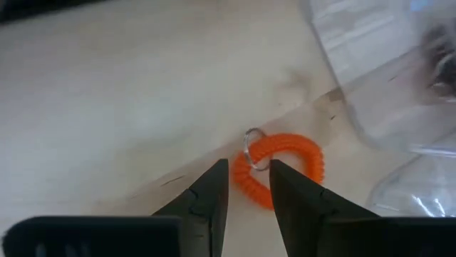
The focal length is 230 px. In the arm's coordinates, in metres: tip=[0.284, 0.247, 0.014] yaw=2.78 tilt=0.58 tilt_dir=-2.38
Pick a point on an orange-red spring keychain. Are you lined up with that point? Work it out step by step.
Orange-red spring keychain: pixel (308, 151)
Where the gripper would land: (236, 171)
Error right in the picture ~ 0.046 m
Error up in the picture ~ 0.011 m
Picture right, in the arm's axes = (cos(yaw), sin(yaw)) = (cos(2.78), sin(2.78)) = (-0.935, 0.354)
Picture up, in the arm's axes = (-sin(yaw), cos(yaw)) = (-0.354, -0.935)
Move = error right * picture right + error up * picture up = 0.046 * (-0.935, 0.354) + 0.011 * (-0.354, -0.935) = (-0.047, 0.006) m
New position = tip + move = (0.284, 0.247) + (-0.047, 0.006) = (0.237, 0.253) m
Distance to move = sqrt((-0.047)**2 + 0.006**2) = 0.047 m
Lined up (within 0.02 m)? 0.047 >= 0.02, so no
